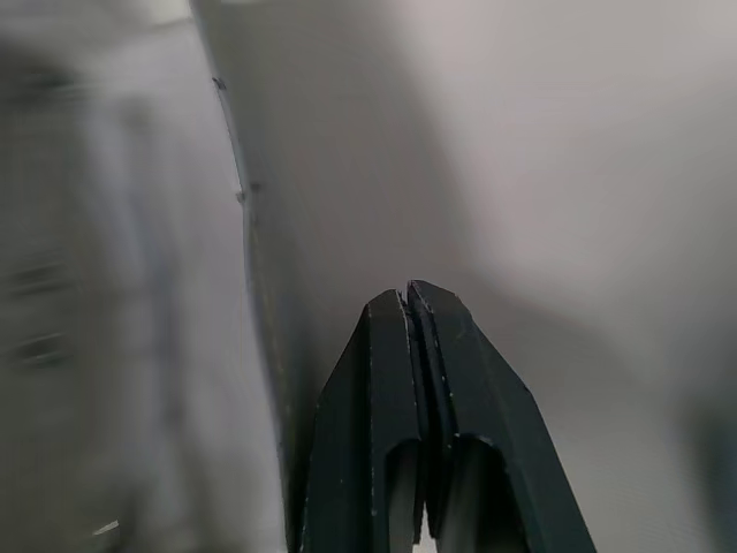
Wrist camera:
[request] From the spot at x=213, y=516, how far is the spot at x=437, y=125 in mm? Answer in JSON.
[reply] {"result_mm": 100}
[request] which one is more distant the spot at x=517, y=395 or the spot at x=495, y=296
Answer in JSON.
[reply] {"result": "spot at x=495, y=296"}
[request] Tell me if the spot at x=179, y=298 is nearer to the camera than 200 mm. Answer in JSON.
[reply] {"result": true}
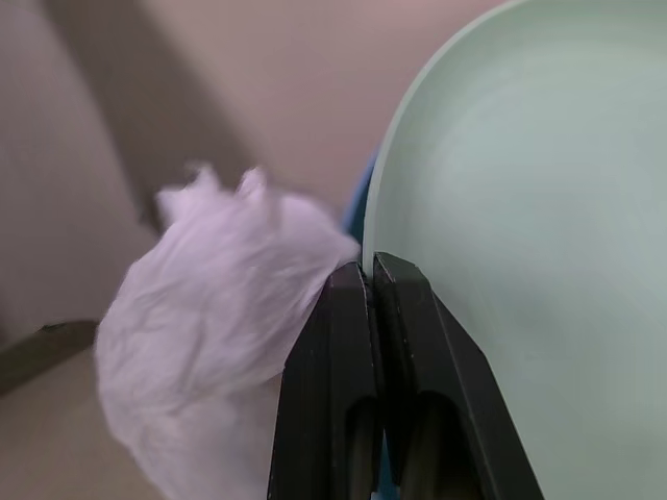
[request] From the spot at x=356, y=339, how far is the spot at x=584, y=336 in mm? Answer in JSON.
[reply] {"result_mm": 85}
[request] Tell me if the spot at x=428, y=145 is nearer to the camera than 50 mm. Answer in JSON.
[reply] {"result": false}
